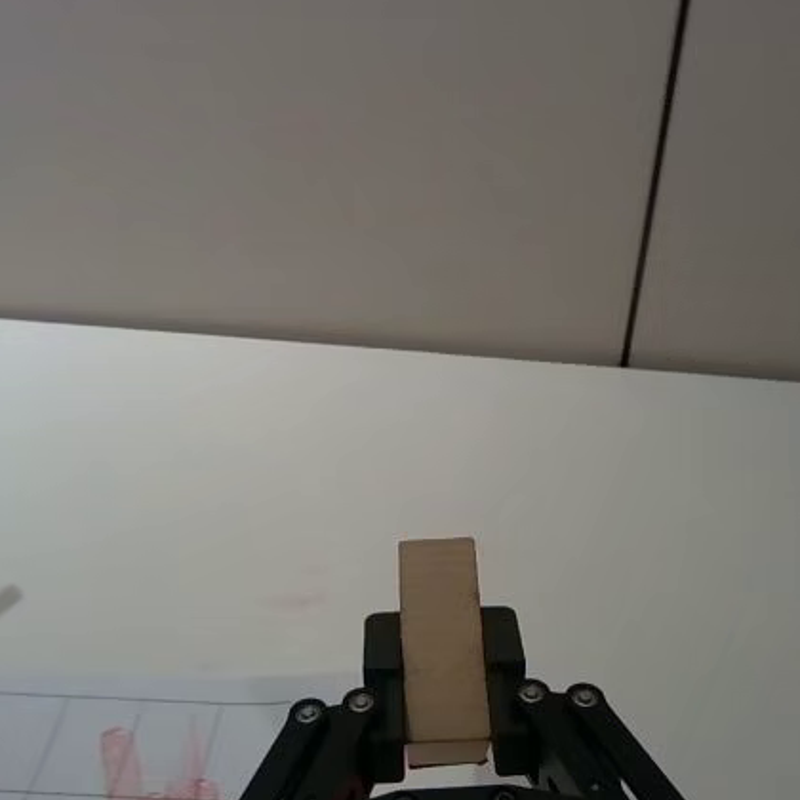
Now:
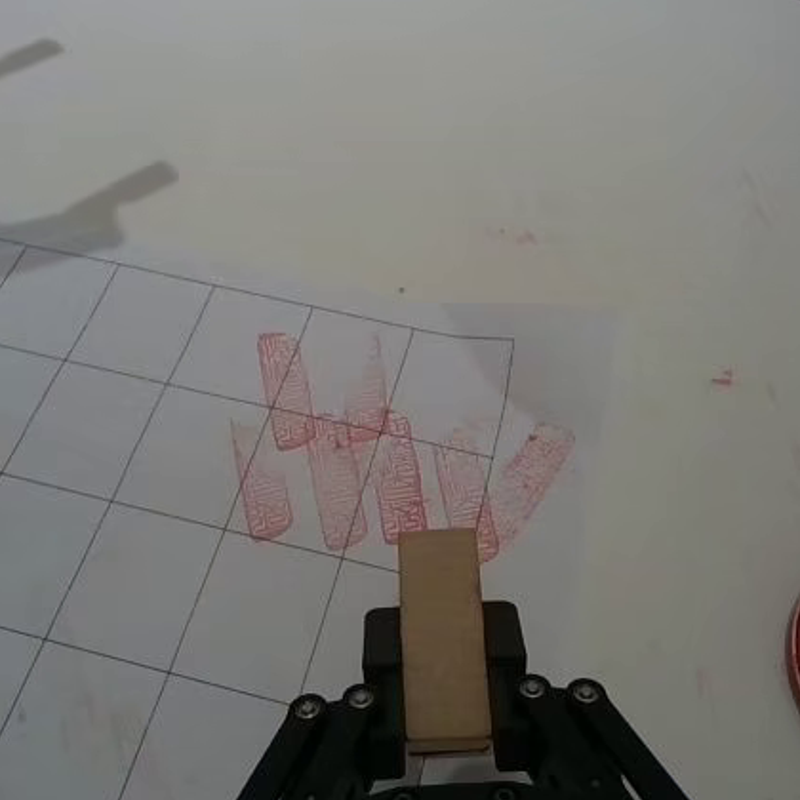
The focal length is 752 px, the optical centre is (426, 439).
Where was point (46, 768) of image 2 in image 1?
out of view
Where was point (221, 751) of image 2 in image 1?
out of view
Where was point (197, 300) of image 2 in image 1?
[53, 715]
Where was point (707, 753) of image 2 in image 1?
out of view
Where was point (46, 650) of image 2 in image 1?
out of view
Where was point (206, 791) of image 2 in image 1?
out of view
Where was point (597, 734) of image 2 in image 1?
on the gripper
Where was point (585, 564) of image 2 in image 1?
out of view
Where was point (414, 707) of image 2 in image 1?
on the gripper
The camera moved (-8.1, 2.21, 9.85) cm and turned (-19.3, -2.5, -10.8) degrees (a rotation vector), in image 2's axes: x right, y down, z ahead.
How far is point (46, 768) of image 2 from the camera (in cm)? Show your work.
In image 1: out of view, so can't triangulate
Depth by eye ≈ 20.2 cm
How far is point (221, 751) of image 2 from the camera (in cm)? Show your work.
In image 1: out of view, so can't triangulate
Depth by eye ≈ 20.4 cm
